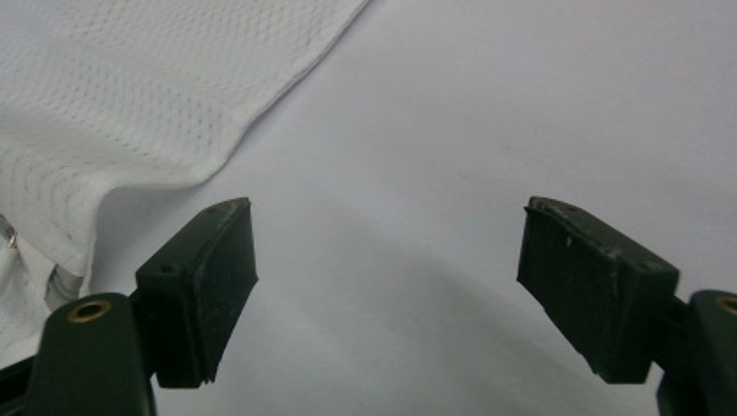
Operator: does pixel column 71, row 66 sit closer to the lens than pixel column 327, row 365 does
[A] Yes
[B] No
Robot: [B] No
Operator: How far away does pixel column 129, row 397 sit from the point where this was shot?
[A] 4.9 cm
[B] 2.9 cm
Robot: [A] 4.9 cm
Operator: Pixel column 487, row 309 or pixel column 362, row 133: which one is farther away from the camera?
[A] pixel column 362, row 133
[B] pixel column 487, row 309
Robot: [A] pixel column 362, row 133
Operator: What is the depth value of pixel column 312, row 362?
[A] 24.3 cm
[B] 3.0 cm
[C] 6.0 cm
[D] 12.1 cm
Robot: [D] 12.1 cm
